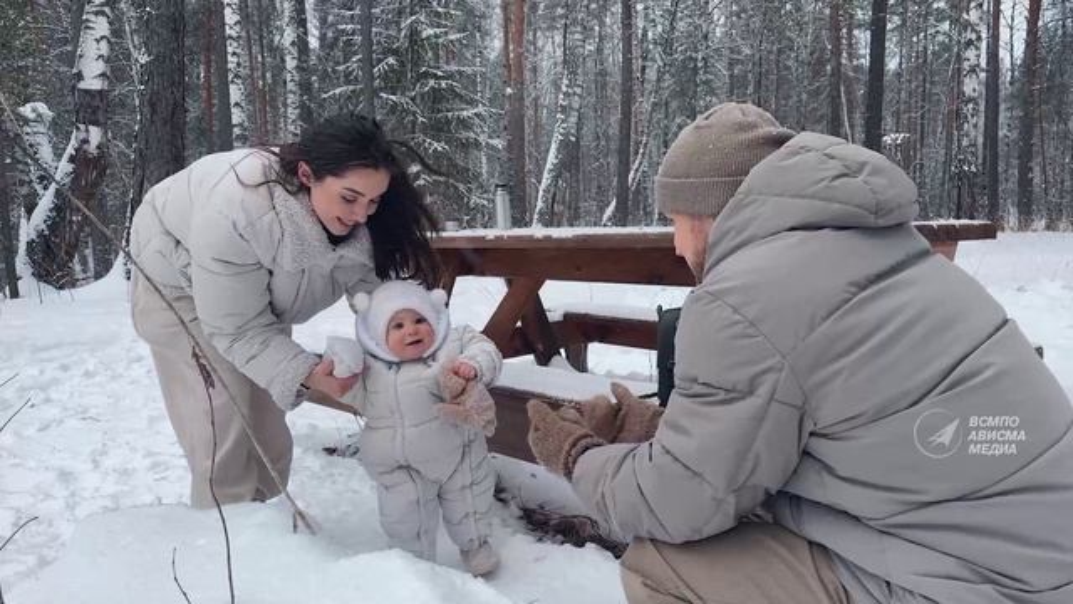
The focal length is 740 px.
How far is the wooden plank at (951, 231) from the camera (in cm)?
261.3
